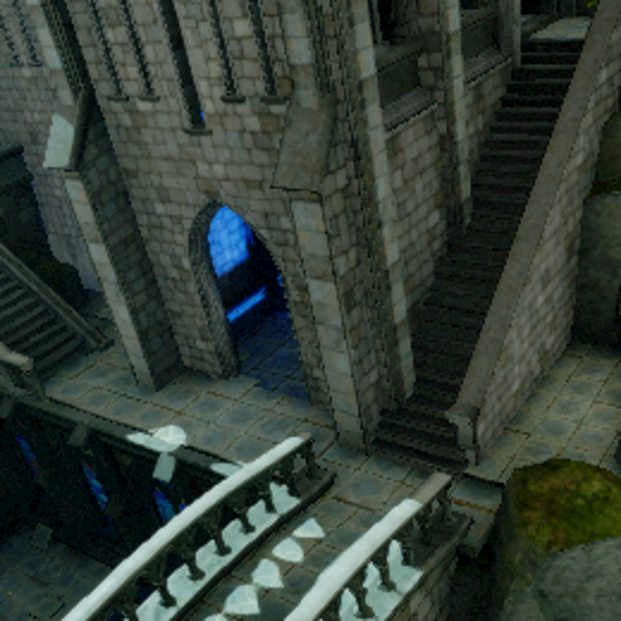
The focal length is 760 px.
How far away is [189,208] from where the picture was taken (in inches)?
692

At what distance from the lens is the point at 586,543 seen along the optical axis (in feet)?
39.5

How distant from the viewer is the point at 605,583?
1235cm

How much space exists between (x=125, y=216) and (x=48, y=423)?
21.3 ft

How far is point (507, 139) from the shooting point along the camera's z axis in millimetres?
17794

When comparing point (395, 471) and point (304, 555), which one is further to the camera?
point (395, 471)

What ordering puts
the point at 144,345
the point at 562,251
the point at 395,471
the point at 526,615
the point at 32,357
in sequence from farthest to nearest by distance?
the point at 32,357
the point at 144,345
the point at 562,251
the point at 395,471
the point at 526,615

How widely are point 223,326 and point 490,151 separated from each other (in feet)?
25.2

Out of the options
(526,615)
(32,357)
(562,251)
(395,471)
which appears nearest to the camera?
(526,615)

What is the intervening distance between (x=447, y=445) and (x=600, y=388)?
13.1 ft

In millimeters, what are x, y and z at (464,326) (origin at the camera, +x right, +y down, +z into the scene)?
(3326, 392, 16221)

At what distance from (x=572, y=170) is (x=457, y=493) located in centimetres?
734

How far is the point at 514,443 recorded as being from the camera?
15413mm

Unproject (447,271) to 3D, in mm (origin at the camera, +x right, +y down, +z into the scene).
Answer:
(3110, -808, 17127)

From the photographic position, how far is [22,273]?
77.8ft

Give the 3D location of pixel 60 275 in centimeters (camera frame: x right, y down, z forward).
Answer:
(-791, -96, 2524)

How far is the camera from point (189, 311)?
63.9 feet

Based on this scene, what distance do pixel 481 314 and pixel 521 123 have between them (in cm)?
487

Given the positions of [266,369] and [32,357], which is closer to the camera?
[266,369]

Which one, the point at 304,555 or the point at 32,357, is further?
the point at 32,357

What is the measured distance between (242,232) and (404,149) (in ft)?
24.7

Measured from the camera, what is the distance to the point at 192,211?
17579 millimetres

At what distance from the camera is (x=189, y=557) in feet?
41.6
